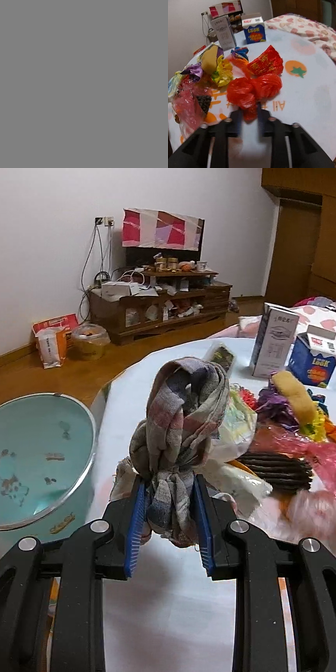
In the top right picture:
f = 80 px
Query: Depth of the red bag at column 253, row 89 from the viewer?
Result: Depth: 10.8 cm.
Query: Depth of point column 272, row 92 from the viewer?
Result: Depth: 12.2 cm.
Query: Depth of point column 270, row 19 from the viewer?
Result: Depth: 72.8 cm.
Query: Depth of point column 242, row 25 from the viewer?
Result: Depth: 21.1 cm.
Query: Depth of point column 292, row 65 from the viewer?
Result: Depth: 16.9 cm.
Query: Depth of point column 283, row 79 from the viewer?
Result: Depth: 15.2 cm.
